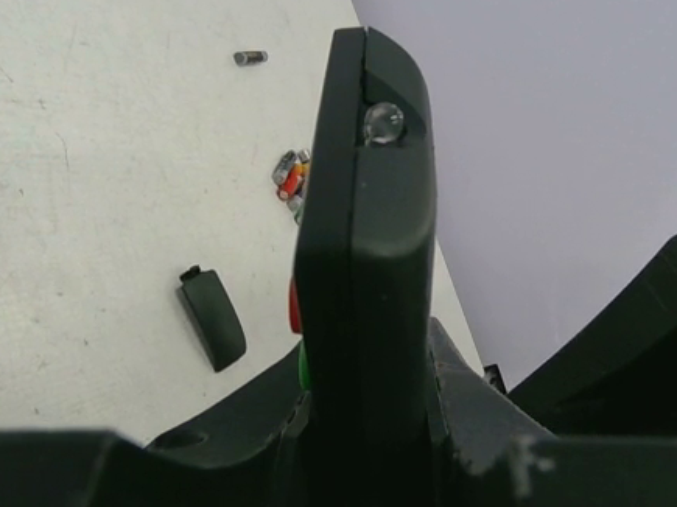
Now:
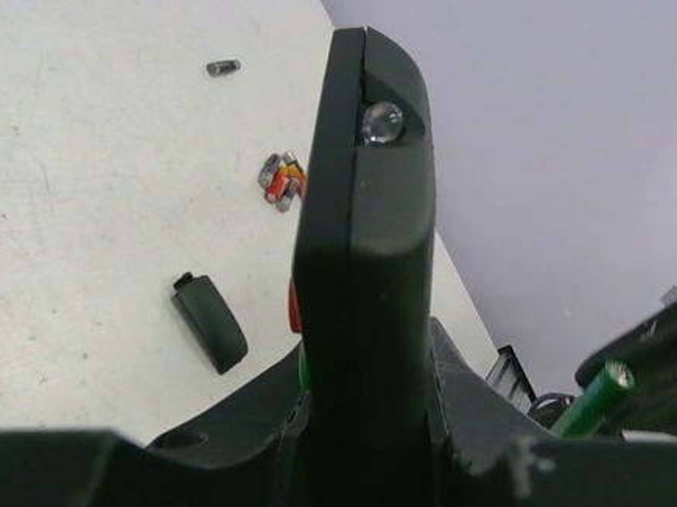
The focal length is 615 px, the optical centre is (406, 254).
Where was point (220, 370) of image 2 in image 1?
[217, 368]
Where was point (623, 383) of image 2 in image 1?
moved
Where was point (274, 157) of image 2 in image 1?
[290, 154]
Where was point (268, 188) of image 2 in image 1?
[281, 186]
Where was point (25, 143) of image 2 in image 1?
[49, 118]
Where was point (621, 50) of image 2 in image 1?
[643, 86]
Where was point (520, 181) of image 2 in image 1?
[527, 203]
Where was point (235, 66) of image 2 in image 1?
[262, 57]
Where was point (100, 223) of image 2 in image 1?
[114, 206]
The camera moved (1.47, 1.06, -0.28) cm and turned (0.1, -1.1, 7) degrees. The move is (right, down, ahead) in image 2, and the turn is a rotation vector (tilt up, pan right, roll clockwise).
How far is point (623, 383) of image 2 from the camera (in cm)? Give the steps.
Match in image 1: it moved, so can't triangulate
Estimated depth ≈ 17.8 cm
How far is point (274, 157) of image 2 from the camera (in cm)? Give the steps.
Match in image 1: (290, 154)
Lens distortion: small
With the camera's turn undone = (290, 154) rotated by (-0.1, 1.1, -7) degrees = (291, 170)
Parallax in x = 291 − 274 = 17 px
Pixels from centre = 291 − 406 = -115 px
Depth = (focal length × move right − pixels from centre × move ahead) ÷ parallax = (615 × 1.47 − (-115) × (-0.28)) ÷ 17 = (904.05 − 32.2) ÷ 17 = 871.85 ÷ 17 = 51.3 cm
